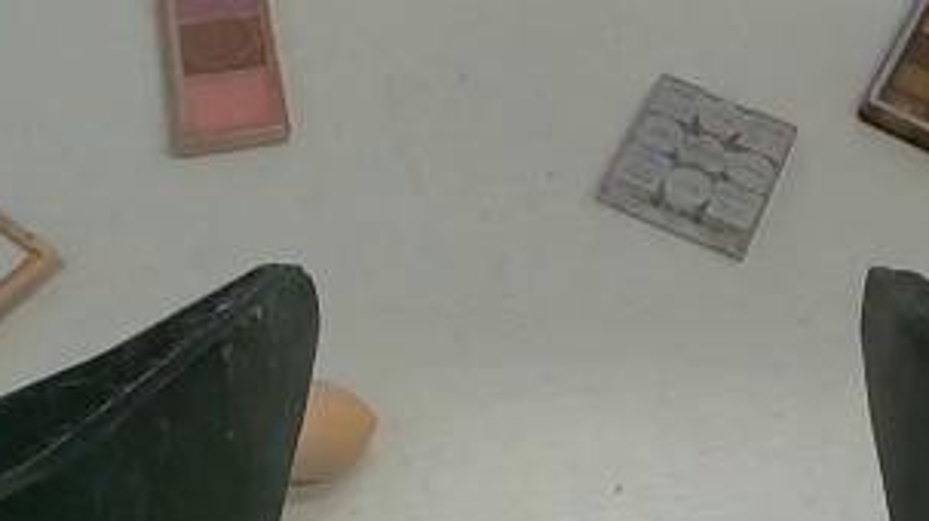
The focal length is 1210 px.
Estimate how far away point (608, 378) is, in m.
0.45
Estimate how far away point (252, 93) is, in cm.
49.9
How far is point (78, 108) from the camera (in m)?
0.49
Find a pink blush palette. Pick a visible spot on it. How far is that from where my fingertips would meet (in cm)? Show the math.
Where the fingertips would meet: at (583, 294), depth ≈ 14.9 cm
Pink blush palette: at (216, 38), depth ≈ 51.3 cm
Forward = object depth - fingertip depth = 51.3 - 14.9 = 36.4 cm
Right of the fingertips ≈ -17.0 cm
Down from the fingertips ≈ -6.8 cm
Distance = sqrt(forward^2 + right^2 + down^2) = sqrt(36.4^2 + (-17.0)^2 + (-6.8)^2) = 40.7 cm
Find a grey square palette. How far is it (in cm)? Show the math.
Position in the image: (700, 160)
Opposite edges: (630, 137), (772, 195)
Apparent span = sqrt((772 - 630)^2 + (195 - 137)^2) = 153 px
True span ≈ 6.4 cm
Depth = focal length * true span / apparent span = 1210 * 6.4 / 153 = 50.6 cm
